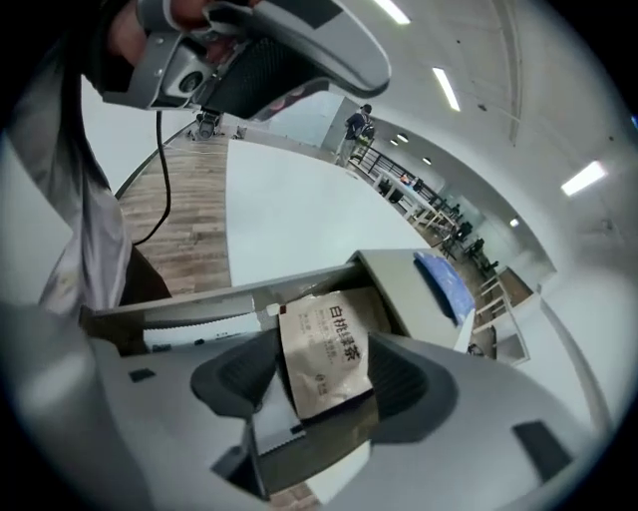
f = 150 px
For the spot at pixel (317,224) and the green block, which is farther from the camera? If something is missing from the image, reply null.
null
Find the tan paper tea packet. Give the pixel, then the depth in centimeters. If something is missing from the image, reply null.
(324,349), 10 cm
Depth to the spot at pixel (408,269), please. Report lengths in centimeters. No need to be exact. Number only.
14
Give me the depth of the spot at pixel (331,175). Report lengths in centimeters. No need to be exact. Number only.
49
